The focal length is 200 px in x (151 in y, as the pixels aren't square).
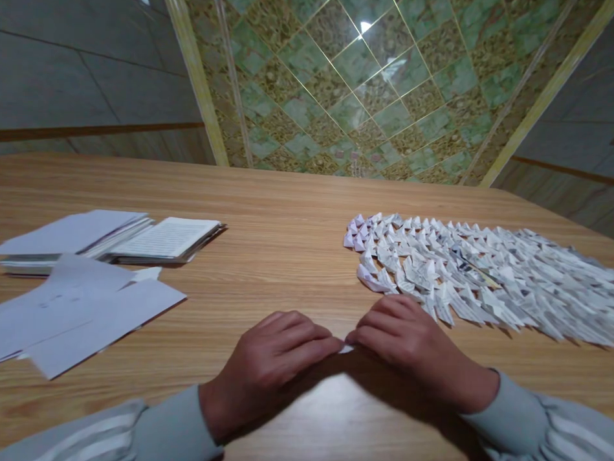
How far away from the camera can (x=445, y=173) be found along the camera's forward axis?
2.044m

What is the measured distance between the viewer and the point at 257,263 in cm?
42.6

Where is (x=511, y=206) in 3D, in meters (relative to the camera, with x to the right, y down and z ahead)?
(0.828, -0.130, 0.679)

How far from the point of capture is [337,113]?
6.229ft

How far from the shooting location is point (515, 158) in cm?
174.5

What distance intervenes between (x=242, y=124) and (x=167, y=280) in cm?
222.4

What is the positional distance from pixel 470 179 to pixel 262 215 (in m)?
2.609

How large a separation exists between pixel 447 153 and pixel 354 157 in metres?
0.999

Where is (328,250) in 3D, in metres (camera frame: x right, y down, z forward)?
(0.050, 0.059, 0.460)

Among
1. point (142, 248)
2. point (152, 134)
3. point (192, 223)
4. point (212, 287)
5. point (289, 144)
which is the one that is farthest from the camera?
point (289, 144)

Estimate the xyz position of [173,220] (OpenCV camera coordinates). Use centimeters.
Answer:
(-28.4, -2.9, 51.7)

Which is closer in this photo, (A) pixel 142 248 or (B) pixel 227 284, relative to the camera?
(B) pixel 227 284

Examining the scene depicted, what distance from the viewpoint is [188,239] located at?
44.6cm

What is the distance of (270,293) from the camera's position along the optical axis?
356mm

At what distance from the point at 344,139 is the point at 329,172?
480 millimetres

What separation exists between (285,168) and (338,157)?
0.612 m

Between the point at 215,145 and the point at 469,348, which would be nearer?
the point at 469,348

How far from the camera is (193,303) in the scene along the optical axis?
351 mm

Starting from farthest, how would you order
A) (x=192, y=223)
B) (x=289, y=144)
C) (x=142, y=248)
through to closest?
(x=289, y=144), (x=192, y=223), (x=142, y=248)

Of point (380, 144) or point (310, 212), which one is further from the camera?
point (380, 144)

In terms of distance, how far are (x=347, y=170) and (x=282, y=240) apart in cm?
205.3

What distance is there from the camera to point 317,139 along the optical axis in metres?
2.017

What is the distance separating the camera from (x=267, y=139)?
2.193 meters
